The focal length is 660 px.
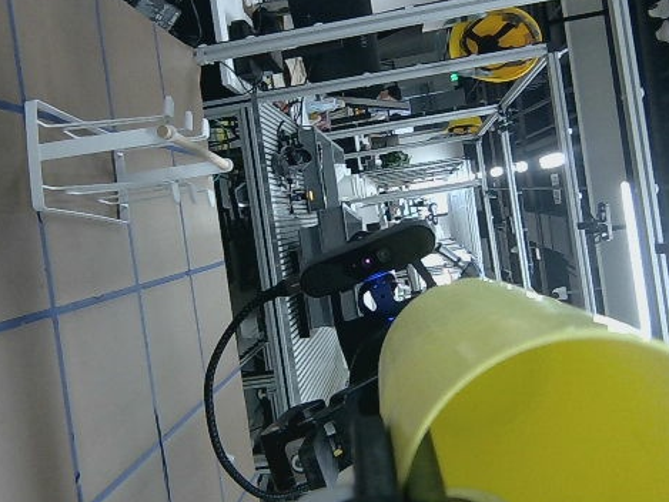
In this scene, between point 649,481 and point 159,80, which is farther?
point 159,80

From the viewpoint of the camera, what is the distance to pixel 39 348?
74.0 cm

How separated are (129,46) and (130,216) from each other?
30.1 cm

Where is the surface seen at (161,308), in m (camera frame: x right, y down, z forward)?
(-0.285, 0.095, 1.098)

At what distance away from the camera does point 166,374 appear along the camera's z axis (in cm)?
107.8

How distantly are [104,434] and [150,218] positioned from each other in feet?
1.219

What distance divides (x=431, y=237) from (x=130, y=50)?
0.877 m

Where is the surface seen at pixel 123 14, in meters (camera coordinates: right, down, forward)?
(-0.351, -0.393, 1.086)

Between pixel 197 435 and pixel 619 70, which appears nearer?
pixel 197 435

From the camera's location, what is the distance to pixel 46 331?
2.483ft

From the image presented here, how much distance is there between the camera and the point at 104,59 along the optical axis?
99.8 cm

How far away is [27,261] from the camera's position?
2.421ft

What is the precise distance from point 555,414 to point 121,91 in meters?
0.987

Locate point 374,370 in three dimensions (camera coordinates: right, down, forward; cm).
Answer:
(2.2, 6.4, 36.1)

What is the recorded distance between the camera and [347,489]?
4.98 inches

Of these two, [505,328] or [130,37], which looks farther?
[130,37]

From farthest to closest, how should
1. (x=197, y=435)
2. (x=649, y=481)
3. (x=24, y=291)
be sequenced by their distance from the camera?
(x=197, y=435)
(x=24, y=291)
(x=649, y=481)

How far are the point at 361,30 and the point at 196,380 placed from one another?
2.729 feet

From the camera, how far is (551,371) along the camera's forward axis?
0.190 meters

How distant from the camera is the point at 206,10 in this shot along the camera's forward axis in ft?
5.081

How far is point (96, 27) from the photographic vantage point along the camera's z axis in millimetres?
983

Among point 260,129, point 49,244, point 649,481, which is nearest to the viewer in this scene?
point 649,481

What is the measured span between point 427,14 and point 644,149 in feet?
1.761
